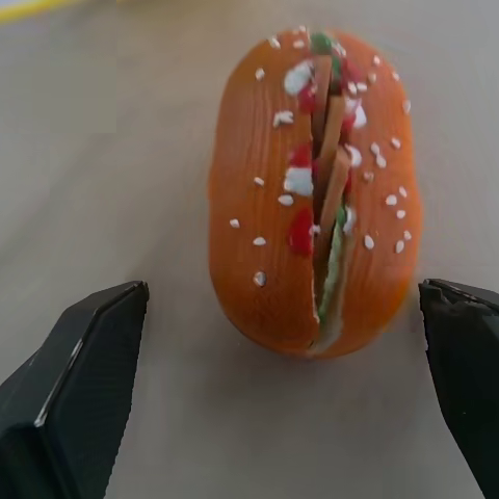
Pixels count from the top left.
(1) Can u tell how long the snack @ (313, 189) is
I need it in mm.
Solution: 70
